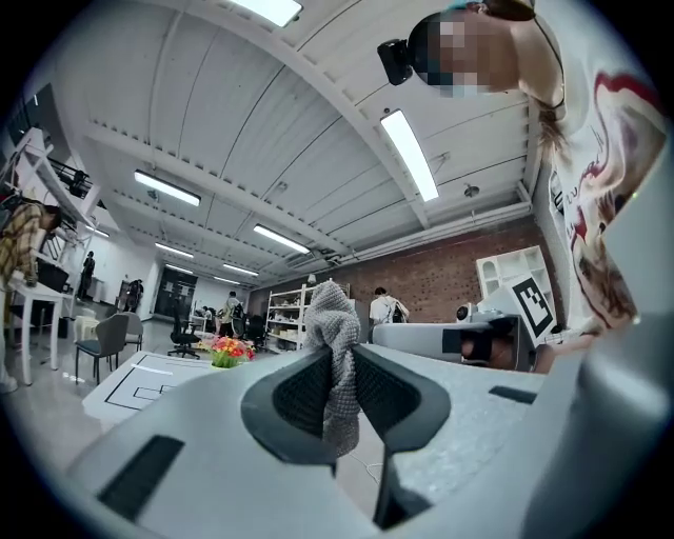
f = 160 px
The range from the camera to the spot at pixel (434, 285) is 263 centimetres.
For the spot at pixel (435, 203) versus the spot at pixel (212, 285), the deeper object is the spot at pixel (212, 285).
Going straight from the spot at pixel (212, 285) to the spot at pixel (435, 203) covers 697 centimetres.
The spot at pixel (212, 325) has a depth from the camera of 476 centimetres.
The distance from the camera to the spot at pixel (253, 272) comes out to 518 centimetres.
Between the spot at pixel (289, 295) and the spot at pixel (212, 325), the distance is 339 centimetres.
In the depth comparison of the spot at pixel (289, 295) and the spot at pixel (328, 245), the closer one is the spot at pixel (328, 245).
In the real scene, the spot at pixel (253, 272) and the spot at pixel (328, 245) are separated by 325 centimetres, point to point.
